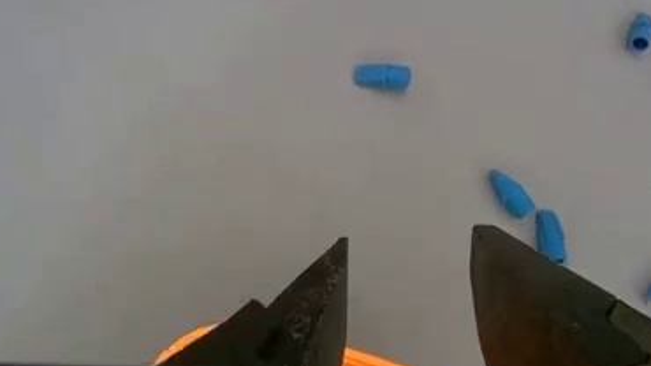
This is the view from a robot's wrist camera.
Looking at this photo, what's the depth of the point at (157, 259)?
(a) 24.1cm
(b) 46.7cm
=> (a)
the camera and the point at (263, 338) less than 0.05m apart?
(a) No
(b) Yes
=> (a)
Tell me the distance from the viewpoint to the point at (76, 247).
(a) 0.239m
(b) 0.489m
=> (a)
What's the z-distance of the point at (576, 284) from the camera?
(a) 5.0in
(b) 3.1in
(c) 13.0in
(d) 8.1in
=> (b)
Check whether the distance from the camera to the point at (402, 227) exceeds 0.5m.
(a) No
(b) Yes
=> (a)
